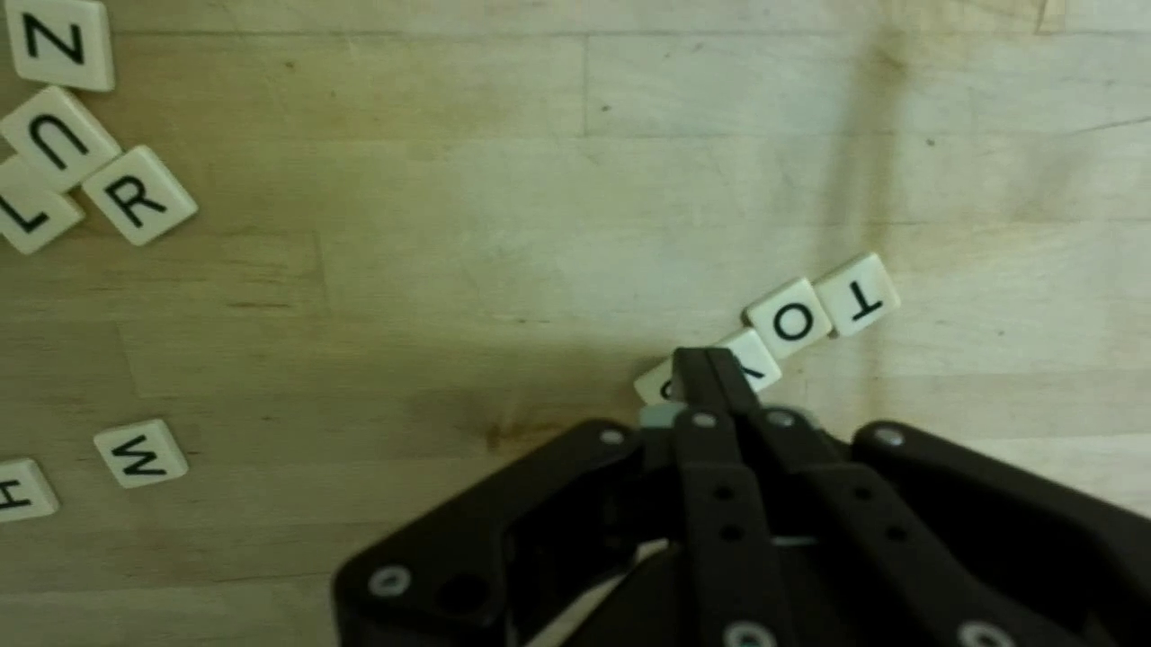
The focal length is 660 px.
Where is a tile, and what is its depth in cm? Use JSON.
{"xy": [133, 190], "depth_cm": 15.7}
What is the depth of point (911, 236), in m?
0.178
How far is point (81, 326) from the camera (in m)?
0.175
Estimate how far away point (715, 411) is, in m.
0.131
